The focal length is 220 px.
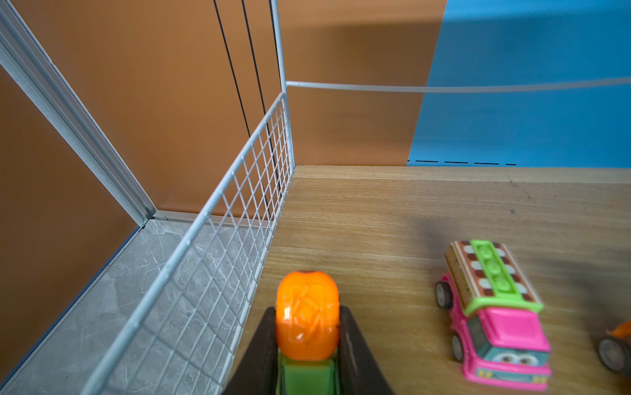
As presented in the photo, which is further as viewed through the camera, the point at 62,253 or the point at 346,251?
the point at 62,253

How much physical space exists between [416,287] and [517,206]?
10.7 centimetres

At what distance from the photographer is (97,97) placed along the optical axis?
40.2 centimetres

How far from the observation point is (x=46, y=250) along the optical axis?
397mm

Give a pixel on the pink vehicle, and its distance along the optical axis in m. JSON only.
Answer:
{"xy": [495, 318], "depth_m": 0.087}

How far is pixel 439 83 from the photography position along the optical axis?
0.972 feet

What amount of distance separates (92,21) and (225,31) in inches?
8.02

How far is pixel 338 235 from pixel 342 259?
0.062 feet

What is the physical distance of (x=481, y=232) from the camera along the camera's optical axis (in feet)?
0.492

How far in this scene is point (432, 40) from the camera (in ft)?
0.883

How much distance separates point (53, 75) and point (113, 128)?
0.345ft

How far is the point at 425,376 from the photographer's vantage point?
99 mm

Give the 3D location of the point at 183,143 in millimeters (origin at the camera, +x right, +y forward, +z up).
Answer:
(-245, 438, 87)

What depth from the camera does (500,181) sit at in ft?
0.598

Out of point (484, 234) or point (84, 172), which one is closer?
point (484, 234)

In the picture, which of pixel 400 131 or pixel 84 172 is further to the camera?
pixel 84 172

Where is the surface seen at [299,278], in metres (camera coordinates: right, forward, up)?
(-0.003, 0.086, -0.032)

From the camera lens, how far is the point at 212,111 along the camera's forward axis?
382mm

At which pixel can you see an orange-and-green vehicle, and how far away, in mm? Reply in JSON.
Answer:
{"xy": [307, 318], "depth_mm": 79}
